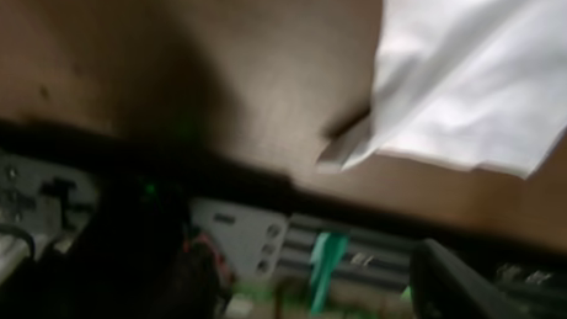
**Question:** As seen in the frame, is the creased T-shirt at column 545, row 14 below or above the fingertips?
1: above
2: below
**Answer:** 1

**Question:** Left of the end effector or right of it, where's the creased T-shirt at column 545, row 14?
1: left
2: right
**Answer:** 2

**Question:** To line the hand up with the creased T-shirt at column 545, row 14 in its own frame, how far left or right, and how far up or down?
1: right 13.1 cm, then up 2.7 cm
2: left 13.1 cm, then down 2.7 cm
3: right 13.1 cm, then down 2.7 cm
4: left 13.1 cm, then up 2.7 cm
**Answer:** 1

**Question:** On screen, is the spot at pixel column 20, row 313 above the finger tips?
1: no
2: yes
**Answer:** 1

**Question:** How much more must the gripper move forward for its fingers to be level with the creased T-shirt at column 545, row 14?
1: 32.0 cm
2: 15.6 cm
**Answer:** 2

